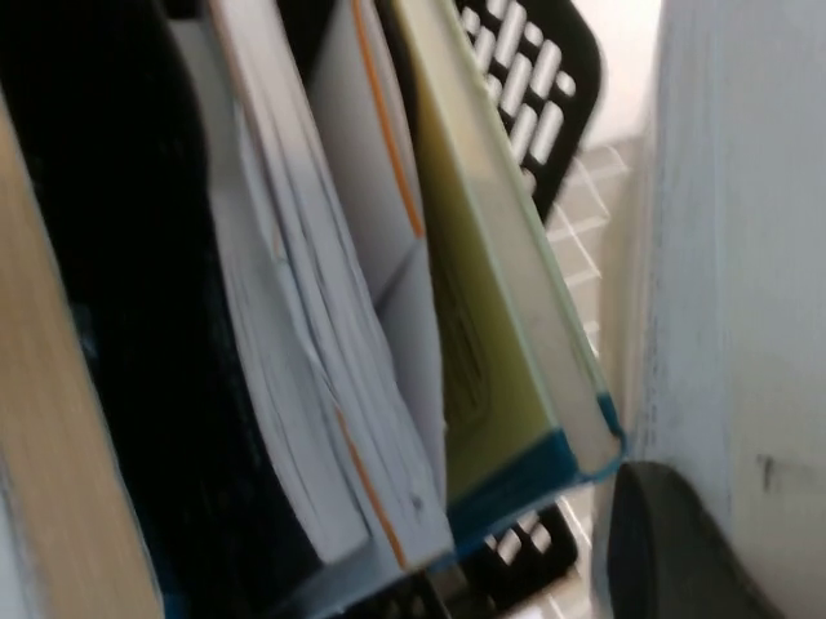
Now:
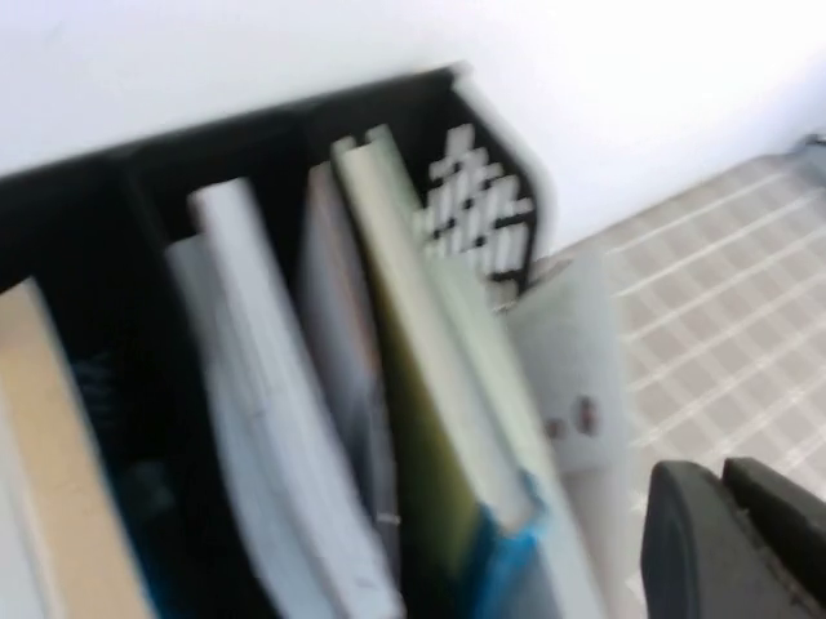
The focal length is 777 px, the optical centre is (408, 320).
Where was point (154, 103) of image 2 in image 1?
out of view
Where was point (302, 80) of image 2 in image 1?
out of view
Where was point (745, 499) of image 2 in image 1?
on the gripper
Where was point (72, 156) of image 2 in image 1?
out of view
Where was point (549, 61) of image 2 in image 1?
out of view
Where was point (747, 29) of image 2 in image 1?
out of view
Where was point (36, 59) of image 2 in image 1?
out of view
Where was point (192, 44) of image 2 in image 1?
out of view
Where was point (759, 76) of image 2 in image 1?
out of view
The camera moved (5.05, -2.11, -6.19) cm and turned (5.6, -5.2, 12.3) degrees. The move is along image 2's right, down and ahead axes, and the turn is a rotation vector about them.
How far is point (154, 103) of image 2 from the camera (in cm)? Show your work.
In image 1: out of view, so can't triangulate
Estimated depth ≈ 35.4 cm
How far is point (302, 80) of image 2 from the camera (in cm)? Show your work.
In image 1: out of view, so can't triangulate
Estimated depth ≈ 39.2 cm
